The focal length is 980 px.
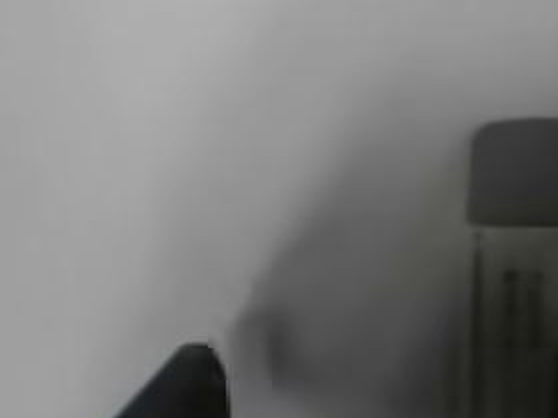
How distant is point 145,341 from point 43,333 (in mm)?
13

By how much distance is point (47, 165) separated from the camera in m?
0.118

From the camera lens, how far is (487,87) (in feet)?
0.339

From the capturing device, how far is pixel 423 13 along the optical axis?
10.2 centimetres

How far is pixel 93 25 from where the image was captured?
11.0 cm

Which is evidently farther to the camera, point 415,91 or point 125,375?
point 125,375

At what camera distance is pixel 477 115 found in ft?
0.343

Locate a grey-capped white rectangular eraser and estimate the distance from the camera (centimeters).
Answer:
(525, 355), 11.3 centimeters

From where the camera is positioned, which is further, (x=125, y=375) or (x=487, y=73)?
(x=125, y=375)

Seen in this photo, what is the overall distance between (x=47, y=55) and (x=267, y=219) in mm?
30

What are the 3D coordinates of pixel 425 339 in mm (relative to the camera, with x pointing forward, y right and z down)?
(116, 17, 16)

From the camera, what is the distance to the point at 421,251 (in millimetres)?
112

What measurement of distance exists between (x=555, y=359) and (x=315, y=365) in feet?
0.096

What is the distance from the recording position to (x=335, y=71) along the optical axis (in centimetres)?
10.6

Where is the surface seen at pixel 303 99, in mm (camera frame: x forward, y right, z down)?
(108, 3, -12)

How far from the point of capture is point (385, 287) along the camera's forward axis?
11.4 centimetres

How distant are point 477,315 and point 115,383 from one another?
0.047 m
